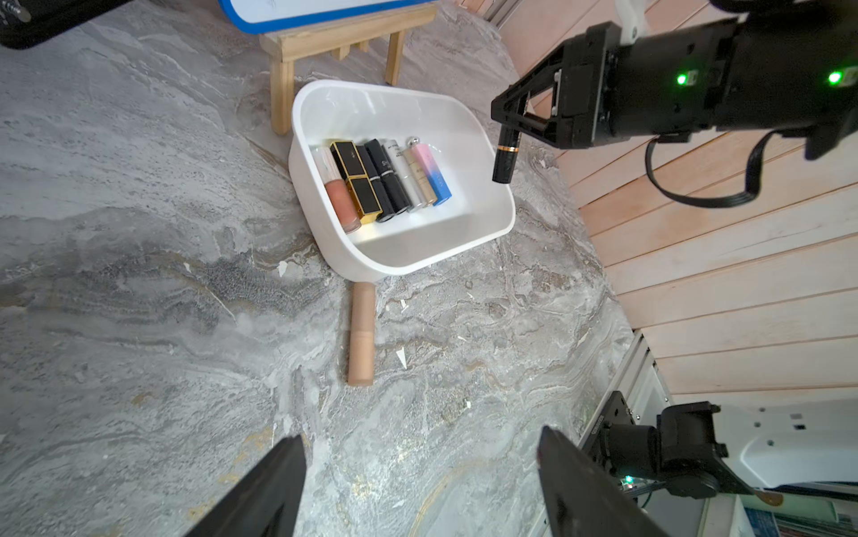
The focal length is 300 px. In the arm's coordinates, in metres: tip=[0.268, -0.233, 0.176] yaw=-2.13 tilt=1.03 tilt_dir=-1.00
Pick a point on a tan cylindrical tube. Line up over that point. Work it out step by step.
Tan cylindrical tube: pixel (362, 334)
Going straight down, the gripper lands at: (293, 430)
Gap right in the image ≈ 0.039 m
Gap up in the image ≈ 0.066 m
Image right, in the arm's axes = (cos(yaw), sin(yaw)) = (cos(-2.13), sin(-2.13)) = (-0.531, -0.848)
Image up, in the arm's axes = (-sin(yaw), cos(yaw)) = (0.848, -0.531)
Move = gap right × image right + gap up × image up = 0.039 × (-0.531, -0.848) + 0.066 × (0.848, -0.531) = (0.035, -0.068) m
Target = tip + move = (0.268, -0.233) + (0.035, -0.068) = (0.303, -0.301) m
Length of the move = √(0.035² + (-0.068)²) = 0.076 m
Lined up to begin with (within 0.02 m)? 0.076 ≥ 0.02, so no
